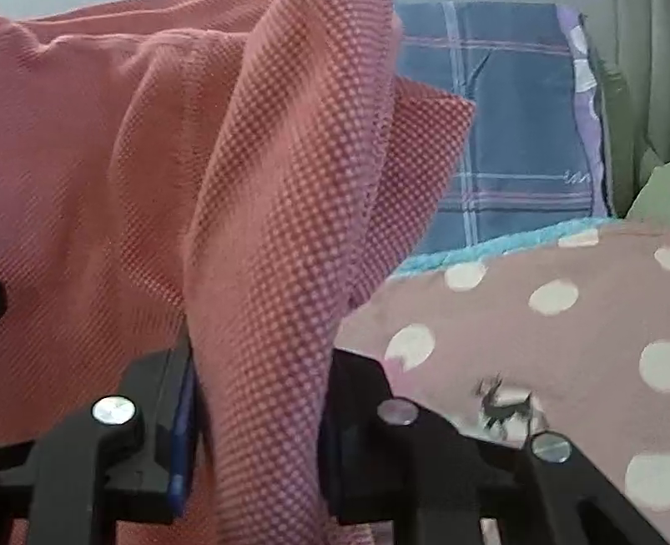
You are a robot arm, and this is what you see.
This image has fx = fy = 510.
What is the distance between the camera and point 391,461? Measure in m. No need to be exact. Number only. 0.07
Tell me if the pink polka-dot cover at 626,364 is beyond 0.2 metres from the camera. Yes
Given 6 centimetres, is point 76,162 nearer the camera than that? No
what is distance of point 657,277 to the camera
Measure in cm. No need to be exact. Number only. 59
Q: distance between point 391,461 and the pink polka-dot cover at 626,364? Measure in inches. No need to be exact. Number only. 21
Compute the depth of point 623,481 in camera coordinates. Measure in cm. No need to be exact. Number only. 38
